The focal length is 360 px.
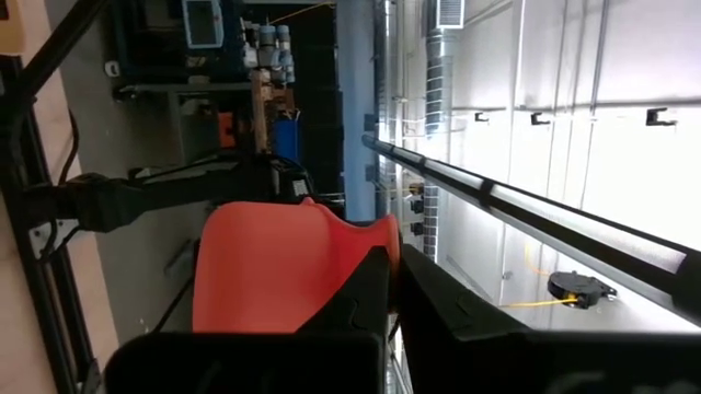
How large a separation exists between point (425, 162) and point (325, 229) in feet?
9.852

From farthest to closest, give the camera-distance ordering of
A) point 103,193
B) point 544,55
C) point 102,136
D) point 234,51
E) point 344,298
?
point 544,55 > point 234,51 > point 102,136 > point 103,193 > point 344,298

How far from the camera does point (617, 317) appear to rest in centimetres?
212.0

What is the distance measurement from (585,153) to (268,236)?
2672 millimetres

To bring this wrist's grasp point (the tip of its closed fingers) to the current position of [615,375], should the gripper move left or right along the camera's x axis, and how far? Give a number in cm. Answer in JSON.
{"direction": "right", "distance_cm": 1.6}

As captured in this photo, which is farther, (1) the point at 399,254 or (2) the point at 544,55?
(2) the point at 544,55

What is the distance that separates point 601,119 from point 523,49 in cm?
99.8

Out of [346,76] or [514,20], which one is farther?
[346,76]

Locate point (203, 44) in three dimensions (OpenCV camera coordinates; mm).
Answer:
(-940, -983, 2237)

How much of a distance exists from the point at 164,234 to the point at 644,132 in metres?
3.411

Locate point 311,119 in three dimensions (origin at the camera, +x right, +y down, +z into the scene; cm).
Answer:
(-50.2, -99.8, 446.4)

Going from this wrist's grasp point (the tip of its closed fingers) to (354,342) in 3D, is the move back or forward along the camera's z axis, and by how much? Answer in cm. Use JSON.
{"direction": "back", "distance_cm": 7.4}

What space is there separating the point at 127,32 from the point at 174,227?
1.637 metres

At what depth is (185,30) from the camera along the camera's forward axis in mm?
2209

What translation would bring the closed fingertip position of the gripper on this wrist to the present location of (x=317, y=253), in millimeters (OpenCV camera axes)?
(-23, 1, 22)

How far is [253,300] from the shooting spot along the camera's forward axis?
0.415ft

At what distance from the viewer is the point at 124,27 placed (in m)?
2.242

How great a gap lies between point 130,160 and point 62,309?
2130 millimetres

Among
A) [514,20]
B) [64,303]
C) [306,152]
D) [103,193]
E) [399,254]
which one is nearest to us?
[399,254]

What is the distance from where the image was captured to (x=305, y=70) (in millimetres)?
4309

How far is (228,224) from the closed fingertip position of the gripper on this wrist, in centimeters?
6.3

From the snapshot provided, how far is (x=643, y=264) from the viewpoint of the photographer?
105.6 centimetres

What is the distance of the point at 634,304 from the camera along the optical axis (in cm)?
200.5

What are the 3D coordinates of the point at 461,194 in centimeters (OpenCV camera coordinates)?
(71.2, -3.3, 230.1)

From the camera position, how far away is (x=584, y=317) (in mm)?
2369

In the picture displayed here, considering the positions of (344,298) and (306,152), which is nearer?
(344,298)

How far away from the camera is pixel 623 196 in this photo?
2.033m
